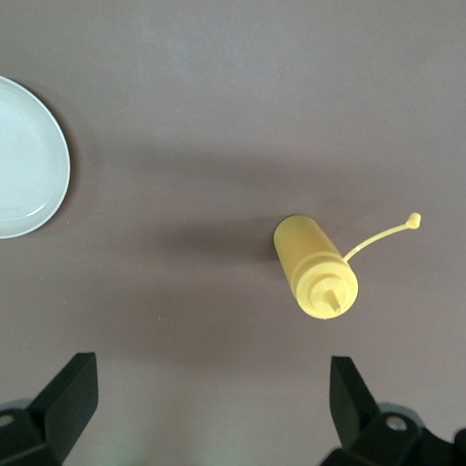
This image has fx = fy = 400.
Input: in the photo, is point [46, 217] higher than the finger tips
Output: Yes.
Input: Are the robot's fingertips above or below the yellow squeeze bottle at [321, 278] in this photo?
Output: Below.
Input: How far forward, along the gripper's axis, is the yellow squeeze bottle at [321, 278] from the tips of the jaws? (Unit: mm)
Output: 216 mm.
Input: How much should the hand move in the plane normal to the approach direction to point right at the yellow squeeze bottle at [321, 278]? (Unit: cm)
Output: 8.8 cm right and 2.1 cm down.
